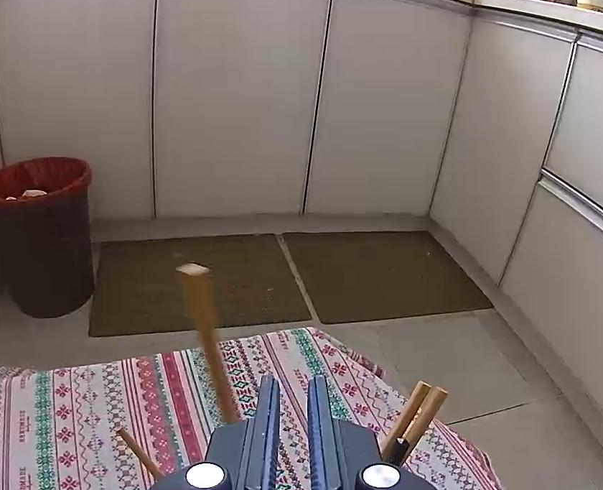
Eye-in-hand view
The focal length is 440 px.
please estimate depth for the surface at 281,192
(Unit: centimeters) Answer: 118.7 cm
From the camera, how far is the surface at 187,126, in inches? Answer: 40.1 in
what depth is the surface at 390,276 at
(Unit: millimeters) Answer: 1165 mm
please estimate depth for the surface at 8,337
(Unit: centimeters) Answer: 79.6 cm
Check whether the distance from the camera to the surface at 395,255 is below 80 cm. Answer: no
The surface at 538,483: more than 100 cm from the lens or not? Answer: no
